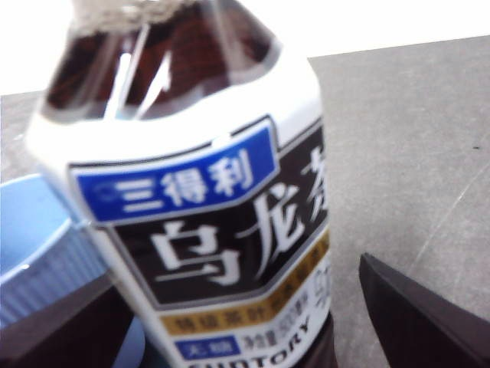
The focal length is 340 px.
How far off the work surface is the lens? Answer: 192mm
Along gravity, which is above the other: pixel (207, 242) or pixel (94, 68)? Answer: pixel (94, 68)
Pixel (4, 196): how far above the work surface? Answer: 105mm
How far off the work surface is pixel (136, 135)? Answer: 168mm
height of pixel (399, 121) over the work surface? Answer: 0mm
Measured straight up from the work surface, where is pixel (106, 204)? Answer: 159mm
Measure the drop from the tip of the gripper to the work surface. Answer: 96mm
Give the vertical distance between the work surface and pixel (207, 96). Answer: 169mm
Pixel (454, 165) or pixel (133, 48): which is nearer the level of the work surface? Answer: pixel (454, 165)
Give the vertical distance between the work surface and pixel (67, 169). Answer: 166mm
